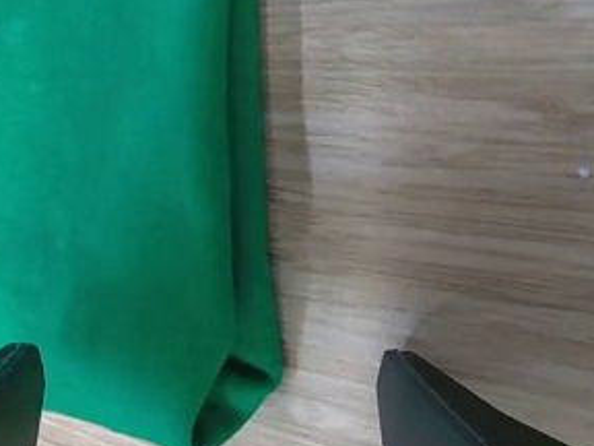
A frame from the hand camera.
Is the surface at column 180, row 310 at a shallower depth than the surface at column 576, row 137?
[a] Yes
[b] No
[b]
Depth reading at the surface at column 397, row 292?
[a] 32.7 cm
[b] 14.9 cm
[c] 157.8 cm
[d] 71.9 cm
[b]
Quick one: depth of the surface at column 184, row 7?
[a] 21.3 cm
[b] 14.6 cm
[b]
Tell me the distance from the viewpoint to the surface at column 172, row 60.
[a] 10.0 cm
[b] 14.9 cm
[b]
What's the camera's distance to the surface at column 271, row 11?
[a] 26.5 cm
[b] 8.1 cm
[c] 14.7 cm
[c]
